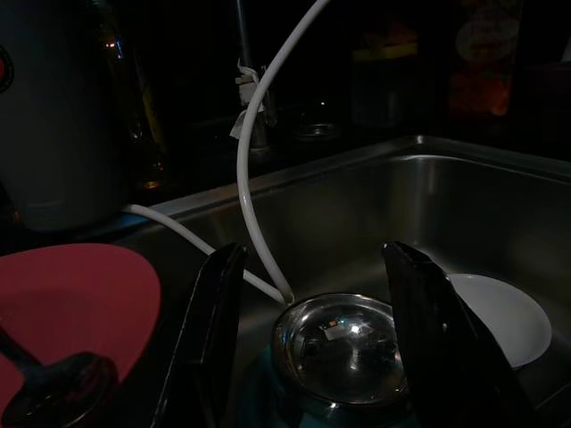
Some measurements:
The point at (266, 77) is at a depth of 36.7 cm.
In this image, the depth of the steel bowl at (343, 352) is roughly 40.1 cm.
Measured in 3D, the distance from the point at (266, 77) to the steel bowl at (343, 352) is 30.5 cm.
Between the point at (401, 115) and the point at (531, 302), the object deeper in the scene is the point at (401, 115).
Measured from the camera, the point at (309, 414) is 33.8 cm away.
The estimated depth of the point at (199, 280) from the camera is 8.3 cm.
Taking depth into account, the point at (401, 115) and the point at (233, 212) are 31.3 cm apart.
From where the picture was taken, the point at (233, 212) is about 44.0 cm away.
